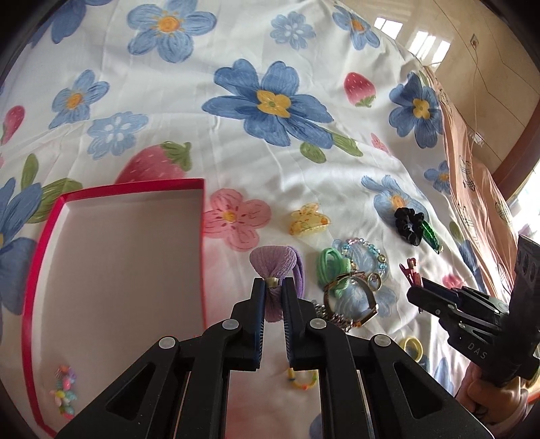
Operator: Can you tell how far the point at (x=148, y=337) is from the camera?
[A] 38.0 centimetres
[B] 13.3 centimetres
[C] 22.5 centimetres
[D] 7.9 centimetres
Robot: B
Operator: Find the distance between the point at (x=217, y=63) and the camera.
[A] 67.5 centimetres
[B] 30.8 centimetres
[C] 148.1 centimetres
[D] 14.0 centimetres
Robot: B
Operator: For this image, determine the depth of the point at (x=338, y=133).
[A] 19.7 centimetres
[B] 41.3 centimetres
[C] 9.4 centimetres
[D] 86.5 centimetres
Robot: B
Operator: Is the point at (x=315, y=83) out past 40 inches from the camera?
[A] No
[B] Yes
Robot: A
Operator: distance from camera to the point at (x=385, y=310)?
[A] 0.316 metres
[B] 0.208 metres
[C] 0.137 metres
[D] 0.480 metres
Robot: B
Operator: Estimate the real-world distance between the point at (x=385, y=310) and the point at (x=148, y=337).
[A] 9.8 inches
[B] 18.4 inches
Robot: A
